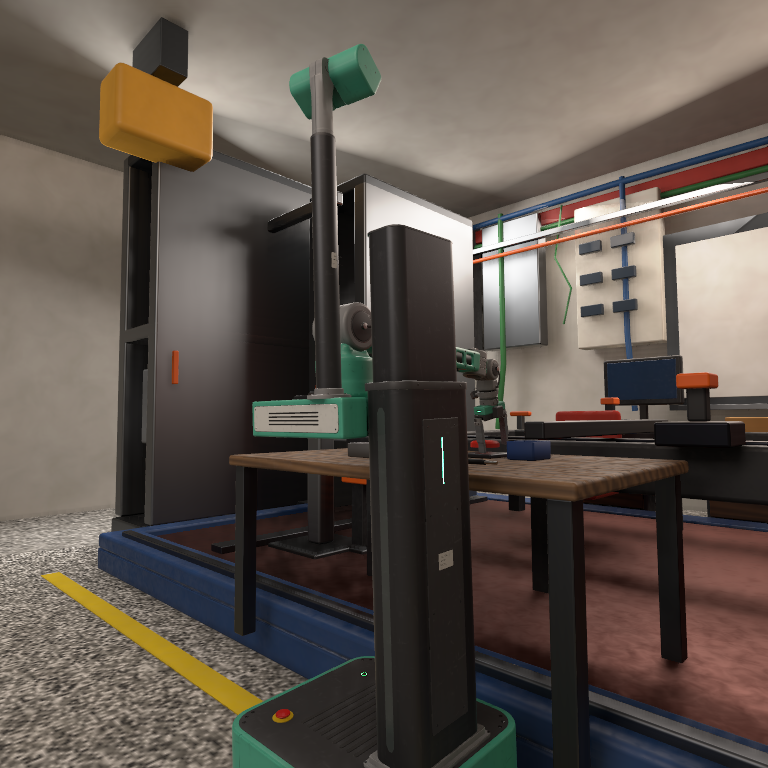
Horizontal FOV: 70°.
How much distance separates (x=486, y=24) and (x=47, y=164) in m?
4.491

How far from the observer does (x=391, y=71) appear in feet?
14.234

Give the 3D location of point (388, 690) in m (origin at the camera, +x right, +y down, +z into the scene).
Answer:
(0.009, 0.586, 1.040)

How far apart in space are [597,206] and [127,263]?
481.4 centimetres

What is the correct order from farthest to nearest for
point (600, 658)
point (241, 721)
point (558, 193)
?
point (558, 193) → point (600, 658) → point (241, 721)

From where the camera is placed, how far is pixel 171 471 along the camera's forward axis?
3979 millimetres

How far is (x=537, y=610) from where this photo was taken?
2083 mm

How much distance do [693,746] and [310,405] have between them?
108.9cm

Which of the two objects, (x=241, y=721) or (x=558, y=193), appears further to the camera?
(x=558, y=193)

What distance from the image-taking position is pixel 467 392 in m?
5.056

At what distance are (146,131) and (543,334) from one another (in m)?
4.622

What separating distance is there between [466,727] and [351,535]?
2372mm

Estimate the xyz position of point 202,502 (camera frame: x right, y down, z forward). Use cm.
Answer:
(-138.1, 90.2, 413.9)

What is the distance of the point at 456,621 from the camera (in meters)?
1.105

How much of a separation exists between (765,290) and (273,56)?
184.56 inches

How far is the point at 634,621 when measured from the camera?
1964 mm

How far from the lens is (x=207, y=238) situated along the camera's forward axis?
14.029ft

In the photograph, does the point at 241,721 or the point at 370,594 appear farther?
the point at 370,594

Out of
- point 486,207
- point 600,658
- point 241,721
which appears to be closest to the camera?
point 241,721

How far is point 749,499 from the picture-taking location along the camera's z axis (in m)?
1.765

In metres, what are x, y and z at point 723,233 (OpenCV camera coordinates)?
(3.259, -1.445, 5.222)

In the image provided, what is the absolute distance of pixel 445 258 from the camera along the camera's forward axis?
1.167 metres

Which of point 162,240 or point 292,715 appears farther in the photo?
point 162,240
